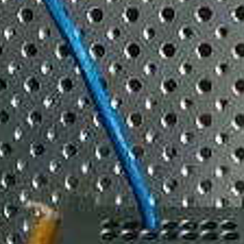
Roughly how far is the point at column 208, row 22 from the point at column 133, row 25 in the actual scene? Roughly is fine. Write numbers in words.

Four centimetres.

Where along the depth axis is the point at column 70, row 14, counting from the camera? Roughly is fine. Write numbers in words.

Thirty-seven centimetres.

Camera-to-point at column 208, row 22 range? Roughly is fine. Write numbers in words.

Thirty-five centimetres.

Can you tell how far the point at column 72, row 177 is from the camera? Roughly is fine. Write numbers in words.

Forty centimetres.

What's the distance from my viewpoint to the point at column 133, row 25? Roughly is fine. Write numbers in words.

Thirty-six centimetres.

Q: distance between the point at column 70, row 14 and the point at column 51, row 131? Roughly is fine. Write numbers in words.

Seven centimetres.

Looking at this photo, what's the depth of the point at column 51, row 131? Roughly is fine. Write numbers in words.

Thirty-nine centimetres.

